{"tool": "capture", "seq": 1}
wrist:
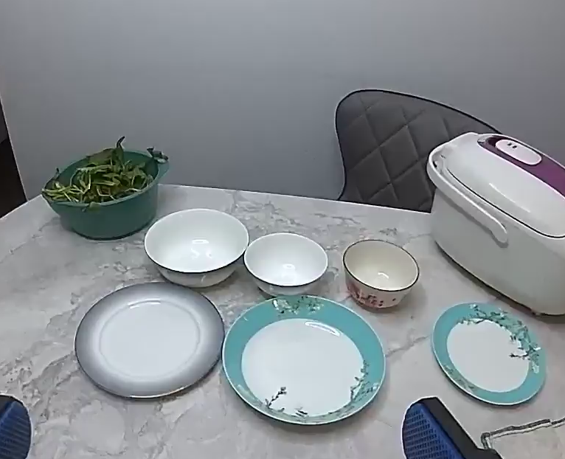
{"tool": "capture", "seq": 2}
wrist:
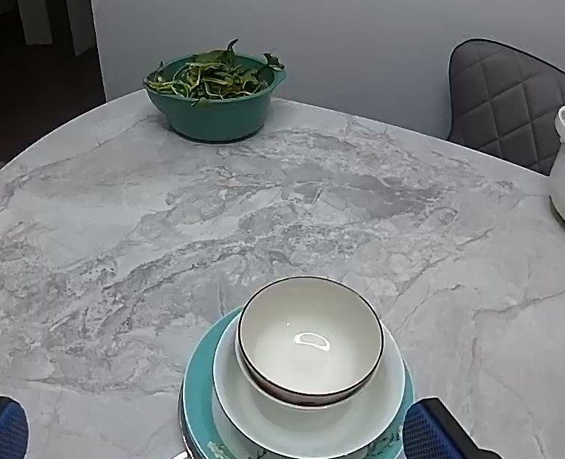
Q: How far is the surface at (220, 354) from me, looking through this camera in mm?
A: ~348 mm.
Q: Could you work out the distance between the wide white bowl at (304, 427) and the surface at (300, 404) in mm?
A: ~19 mm.
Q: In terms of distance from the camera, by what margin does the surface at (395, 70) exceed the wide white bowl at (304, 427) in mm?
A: ~785 mm.
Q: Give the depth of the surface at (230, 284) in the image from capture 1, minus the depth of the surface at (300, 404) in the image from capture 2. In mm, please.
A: 417 mm.
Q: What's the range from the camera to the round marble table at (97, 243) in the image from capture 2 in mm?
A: ~527 mm.
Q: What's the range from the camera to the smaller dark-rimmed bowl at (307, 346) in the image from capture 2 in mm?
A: ~346 mm.
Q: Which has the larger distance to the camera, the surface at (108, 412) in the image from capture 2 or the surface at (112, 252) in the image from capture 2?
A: The surface at (112, 252) in the image from capture 2.
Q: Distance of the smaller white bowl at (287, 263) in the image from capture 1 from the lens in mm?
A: ~761 mm.
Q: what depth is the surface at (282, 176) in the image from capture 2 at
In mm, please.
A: ~654 mm.
